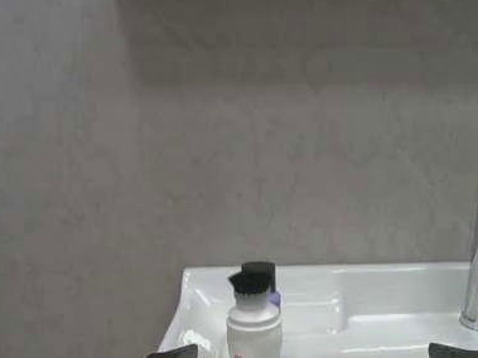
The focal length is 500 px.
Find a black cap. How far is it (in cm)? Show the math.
Position in the image: (249, 284)
Opposite edges: (231, 282), (269, 282)
Size in pixels = 269 - 231 = 38 px
Actual size: about 2.7 cm
Depth = focal length * actual size / size in pixels = 500 * 2.7 / 38 = 35.5 cm
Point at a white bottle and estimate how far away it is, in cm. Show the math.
Position in the image: (254, 320)
Opposite edges: (227, 334), (281, 334)
Size in pixels = 281 - 227 = 54 px
Actual size: about 3.9 cm
Depth = focal length * actual size / size in pixels = 500 * 3.9 / 54 = 36.1 cm
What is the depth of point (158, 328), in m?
0.709
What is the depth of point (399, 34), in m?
0.653
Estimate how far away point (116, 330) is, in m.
0.705
